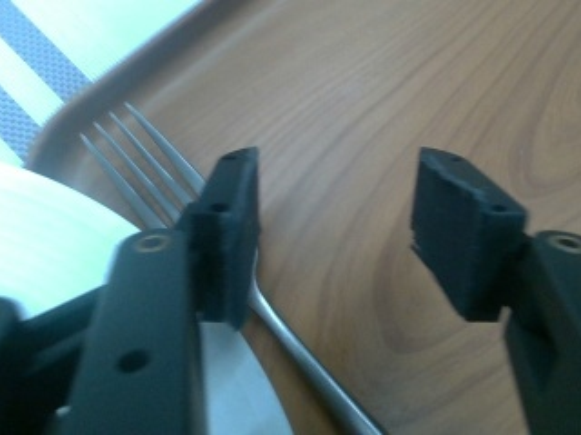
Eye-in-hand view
Q: Report the depth value at the spot at <24, 258>. In millimetres, please. Roughly is fine.
A: 99 millimetres
Q: So how far away from us is the wooden tray at pixel <489, 82> in this picture? In millimetres, please. Roughly is fine.
A: 145 millimetres
Q: I need to know: is the spot at <153, 147> over 330 millimetres from the camera? Reply YES or NO.
A: NO
